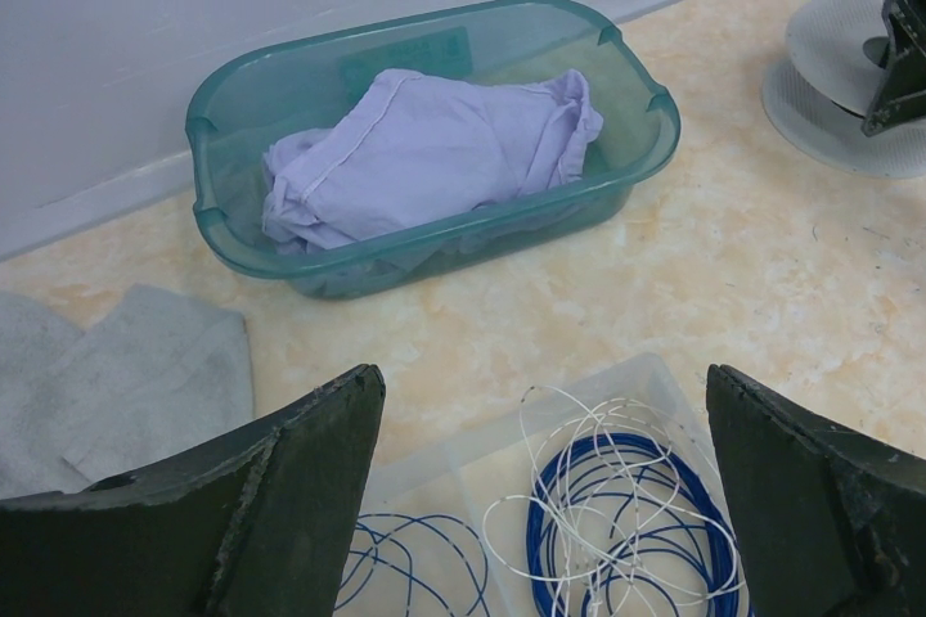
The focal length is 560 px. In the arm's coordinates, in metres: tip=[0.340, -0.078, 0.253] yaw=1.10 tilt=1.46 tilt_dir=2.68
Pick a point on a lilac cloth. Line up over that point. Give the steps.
Lilac cloth: at (444, 147)
Spot straight below the gripper: (556, 549)
Gap right in the picture ≈ -0.080 m
Gap up in the picture ≈ 0.260 m
Picture right, in the arm's axes = (cos(yaw), sin(yaw)) = (cos(1.10), sin(1.10)) = (0.454, 0.891)
Picture up, in the arm's axes = (-sin(yaw), cos(yaw)) = (-0.891, 0.454)
Move = gap right × picture right + gap up × picture up = -0.080 × (0.454, 0.891) + 0.260 × (-0.891, 0.454) = (-0.268, 0.047) m
Target = tip + move = (0.340, -0.078) + (-0.268, 0.047) = (0.072, -0.031) m
Length of the move = √((-0.268)² + 0.047²) = 0.272 m
Lined up before the move (within 0.02 m)? 0.272 ≥ 0.02, so no
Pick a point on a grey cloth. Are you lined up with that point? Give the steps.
Grey cloth: at (145, 391)
Spot straight below the gripper: (556, 549)
Gap right in the picture ≈ -0.282 m
Gap up in the picture ≈ 0.096 m
Picture right, in the arm's axes = (cos(yaw), sin(yaw)) = (cos(1.10), sin(1.10)) = (0.454, 0.891)
Picture up, in the arm's axes = (-sin(yaw), cos(yaw)) = (-0.891, 0.454)
Move = gap right × picture right + gap up × picture up = -0.282 × (0.454, 0.891) + 0.096 × (-0.891, 0.454) = (-0.214, -0.208) m
Target = tip + move = (0.340, -0.078) + (-0.214, -0.208) = (0.126, -0.286) m
Length of the move = √((-0.214)² + (-0.208)²) = 0.298 m
Lined up (within 0.02 m)? 0.298 ≥ 0.02, so no
